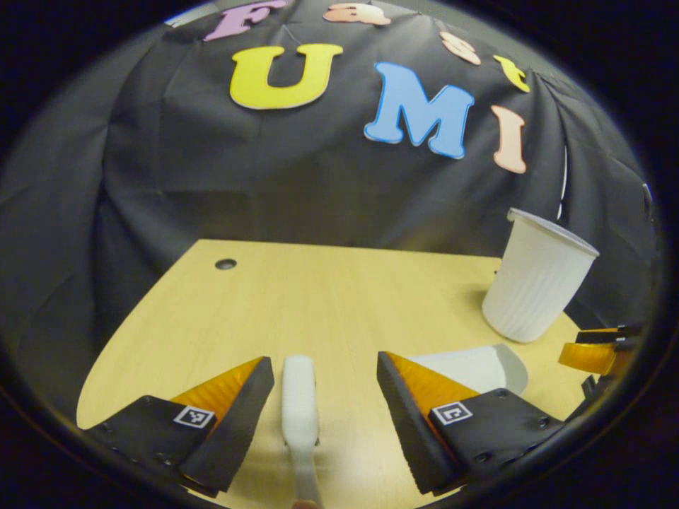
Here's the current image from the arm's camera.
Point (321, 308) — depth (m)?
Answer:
0.402 metres
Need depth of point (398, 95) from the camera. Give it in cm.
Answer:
41.8 centimetres
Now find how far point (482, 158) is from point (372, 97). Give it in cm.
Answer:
37.0 centimetres
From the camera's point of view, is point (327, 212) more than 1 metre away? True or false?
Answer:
false
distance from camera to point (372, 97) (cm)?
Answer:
42.1 centimetres
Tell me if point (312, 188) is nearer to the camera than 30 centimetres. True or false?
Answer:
false
